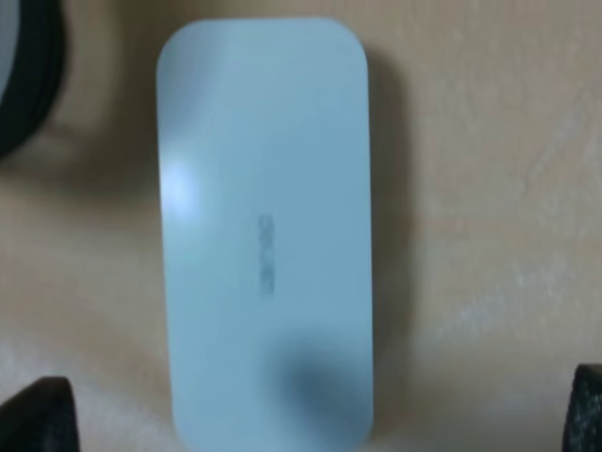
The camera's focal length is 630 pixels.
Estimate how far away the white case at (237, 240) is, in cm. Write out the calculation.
Real span ≈ 6.0 cm
Endpoints: (163, 243), (369, 237)
Span in the image = √((369 − 163)² + (243 − 237)²) = 206 px
Distance from the camera = focal length × real span / span in the image = 630 × 6.0 / 206 = 18.3 cm
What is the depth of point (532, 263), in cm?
20.3
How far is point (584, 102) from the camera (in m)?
0.197
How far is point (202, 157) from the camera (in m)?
0.180
